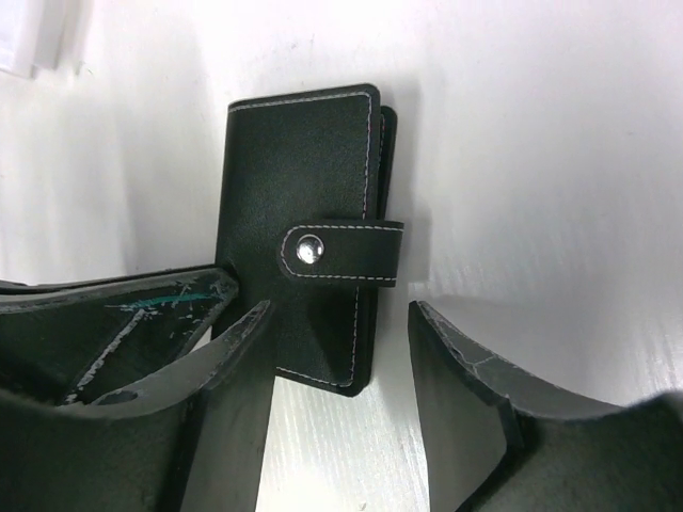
Of the surface at 631,69 and the surface at 319,400, which sits deeper in the scene?
[1] the surface at 319,400 [2] the surface at 631,69
Answer: 1
Work out which of the surface at 286,462 and the surface at 679,239 is closer to the camera.
[1] the surface at 286,462 [2] the surface at 679,239
Answer: 2
For the surface at 80,114 and the surface at 620,117, whose distance to the camera is larger?
[1] the surface at 80,114 [2] the surface at 620,117
Answer: 1
How far is the surface at 190,153 from where the picture was taken?
[1] 0.22 metres [2] 0.43 metres
Answer: 1
The surface at 286,462 is how far from the surface at 631,69?
[1] 0.39 metres [2] 0.83 metres [3] 0.18 metres
Answer: 3
Straight-line distance, the surface at 190,153 to the surface at 80,114?
[1] 0.02 metres [2] 0.11 metres [3] 0.05 metres
Answer: 2
So how far is the surface at 620,117 from the surface at 319,400?
[1] 0.14 metres [2] 0.23 metres
Answer: 1
